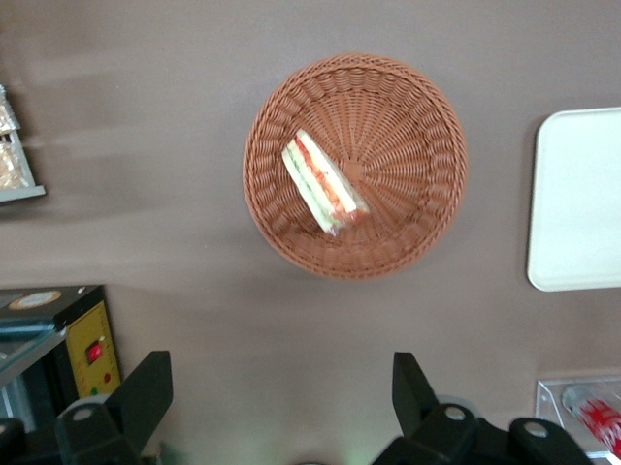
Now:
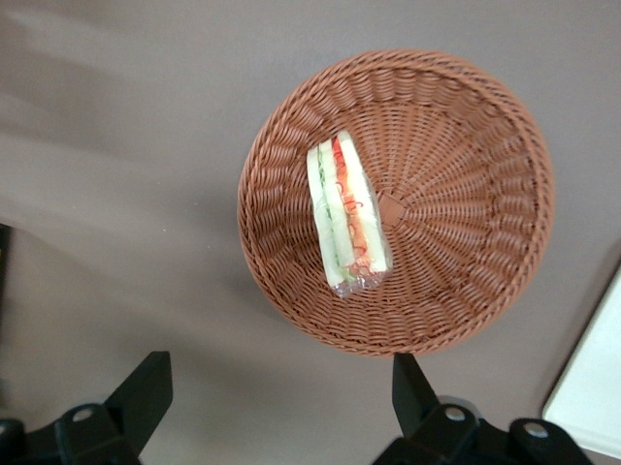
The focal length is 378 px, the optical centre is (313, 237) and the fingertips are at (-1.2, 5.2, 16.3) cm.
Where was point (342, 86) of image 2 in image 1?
[286, 101]
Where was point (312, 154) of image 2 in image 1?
[285, 153]
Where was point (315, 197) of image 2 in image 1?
[296, 180]
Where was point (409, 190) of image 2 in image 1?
[361, 151]
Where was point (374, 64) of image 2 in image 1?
[300, 79]
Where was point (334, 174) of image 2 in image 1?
[303, 161]
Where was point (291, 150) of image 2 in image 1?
[270, 156]
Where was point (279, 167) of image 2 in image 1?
[267, 171]
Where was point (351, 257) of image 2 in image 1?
[331, 208]
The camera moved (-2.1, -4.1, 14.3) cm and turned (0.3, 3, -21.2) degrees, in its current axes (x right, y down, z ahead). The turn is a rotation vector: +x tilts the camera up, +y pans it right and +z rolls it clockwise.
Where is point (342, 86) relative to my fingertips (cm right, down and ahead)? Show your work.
In image 1: (286, 101)
Lens distortion: small
Corrected for the turn = (286, 101) rotated by (-0.3, -3, 21.2) degrees = (317, 99)
Parallax in x = 317 − 342 = -25 px
Pixels from centre = 317 − 313 = 4 px
Depth = (focal length × move right − pixels from centre × move ahead) / parallax = (378 × (-2.1) − 4 × 14.3) / (-25) = (-793.8 − 57.2) / (-25) = -851 / (-25) = 34.0 cm
Right of the camera = (x − centre x) × depth / focal length = (342 − 313) × 34.0 / 378 = 2.6 cm
Down from the camera = (y − centre y) × depth / focal length = (86 − 237) × 34.0 / 378 = -13.6 cm
From the fingertips = (right, down, depth) − fingertips = (2.6, -13.6, 34.0) − (-1.2, 5.2, 16.3) = (3.8, -18.8, 17.7) cm
Between the fingers? no
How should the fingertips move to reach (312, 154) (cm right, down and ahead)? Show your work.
In image 1: (285, 153)
Lens distortion: small, but there's too little parallax to triangulate reliably
Estimated depth ≈ 36.0 cm
Right of the camera = (x − centre x) × depth / focal length = (312 − 313) × 36.0 / 378 = -0.1 cm
Down from the camera = (y − centre y) × depth / focal length = (154 − 237) × 36.0 / 378 = -7.9 cm
From the fingertips = (right, down, depth) − fingertips = (-0.1, -7.9, 36.0) − (-1.2, 5.2, 16.3) = (1.1, -13.1, 19.7) cm
Between the fingers? no
